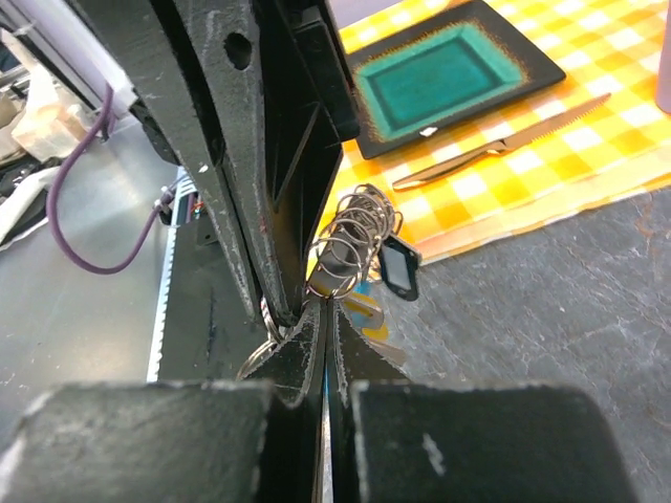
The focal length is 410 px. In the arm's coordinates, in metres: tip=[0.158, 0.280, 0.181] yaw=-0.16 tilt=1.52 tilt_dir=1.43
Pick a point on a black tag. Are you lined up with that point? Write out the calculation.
Black tag: at (399, 259)
Where the gripper would land if lowered straight down: (328, 309)
Gap right in the image: about 0.026 m
Gap up in the image: about 0.026 m
Image right, in the arm's axes = (cos(yaw), sin(yaw)) = (cos(-0.16), sin(-0.16)) = (0.987, -0.159)
Image up, in the arm's axes = (-sin(yaw), cos(yaw)) = (0.159, 0.987)
Move = gap right * image right + gap up * image up = 0.026 * (0.987, -0.159) + 0.026 * (0.159, 0.987) = (0.030, 0.022) m
Target = tip + move = (0.158, 0.280) + (0.030, 0.022) = (0.188, 0.302) m
Distance to move = sqrt(0.030^2 + 0.022^2) = 0.037 m
Lined up (within 0.02 m)? 0.037 >= 0.02, so no
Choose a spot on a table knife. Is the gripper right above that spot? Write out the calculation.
Table knife: at (520, 138)
Where the gripper would land if lowered straight down: (328, 309)
Gap right in the image: about 0.134 m
Gap up in the image: about 0.240 m
Image right, in the arm's axes = (cos(yaw), sin(yaw)) = (cos(-0.16), sin(-0.16)) = (0.987, -0.159)
Image up, in the arm's axes = (-sin(yaw), cos(yaw)) = (0.159, 0.987)
Move = gap right * image right + gap up * image up = 0.134 * (0.987, -0.159) + 0.240 * (0.159, 0.987) = (0.170, 0.216) m
Target = tip + move = (0.158, 0.280) + (0.170, 0.216) = (0.328, 0.496) m
Distance to move = sqrt(0.170^2 + 0.216^2) = 0.275 m
Lined up (within 0.02 m)? 0.275 >= 0.02, so no
